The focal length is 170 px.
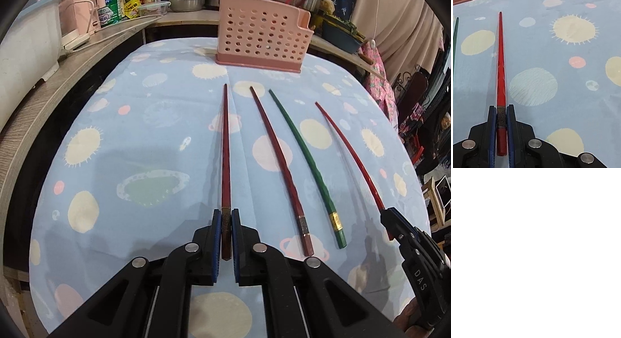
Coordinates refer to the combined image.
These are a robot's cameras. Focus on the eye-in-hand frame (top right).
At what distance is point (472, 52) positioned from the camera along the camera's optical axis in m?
0.212

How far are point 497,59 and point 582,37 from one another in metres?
0.114

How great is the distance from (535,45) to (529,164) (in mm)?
164

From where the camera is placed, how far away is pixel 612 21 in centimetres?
23.2

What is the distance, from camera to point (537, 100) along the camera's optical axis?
0.531 feet

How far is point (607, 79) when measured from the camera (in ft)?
0.557

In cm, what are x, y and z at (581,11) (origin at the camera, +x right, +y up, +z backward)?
(7.7, 11.4, -25.2)

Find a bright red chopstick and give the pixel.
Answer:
(500,64)

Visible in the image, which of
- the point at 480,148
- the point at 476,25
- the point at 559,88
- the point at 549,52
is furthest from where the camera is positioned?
the point at 476,25

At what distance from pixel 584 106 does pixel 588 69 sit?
0.046 meters

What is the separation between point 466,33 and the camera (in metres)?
0.242

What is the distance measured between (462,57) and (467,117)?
93 mm

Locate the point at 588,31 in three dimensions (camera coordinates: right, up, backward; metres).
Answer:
(0.074, 0.070, -0.219)

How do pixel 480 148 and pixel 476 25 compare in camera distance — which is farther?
pixel 476 25

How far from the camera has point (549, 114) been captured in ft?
0.498

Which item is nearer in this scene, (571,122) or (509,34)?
(571,122)

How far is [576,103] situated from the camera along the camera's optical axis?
0.157 meters

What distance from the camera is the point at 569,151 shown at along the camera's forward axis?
5.10 inches
